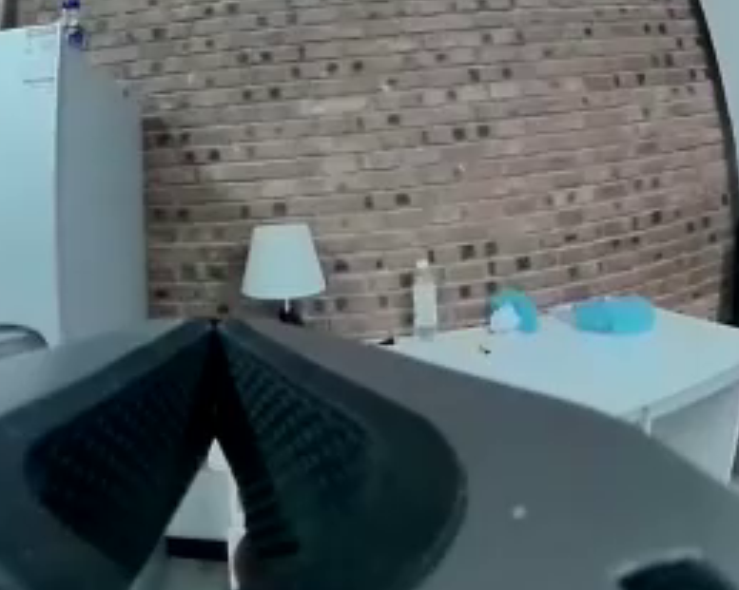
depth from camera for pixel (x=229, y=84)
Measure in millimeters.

1077 mm

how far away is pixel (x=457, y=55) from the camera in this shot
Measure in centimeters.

118.2 cm

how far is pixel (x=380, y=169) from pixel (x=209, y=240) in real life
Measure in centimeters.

52.6 cm

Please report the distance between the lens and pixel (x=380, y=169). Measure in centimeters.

121.0 cm

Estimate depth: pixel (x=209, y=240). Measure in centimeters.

117.0 cm

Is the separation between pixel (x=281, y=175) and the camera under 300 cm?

Yes

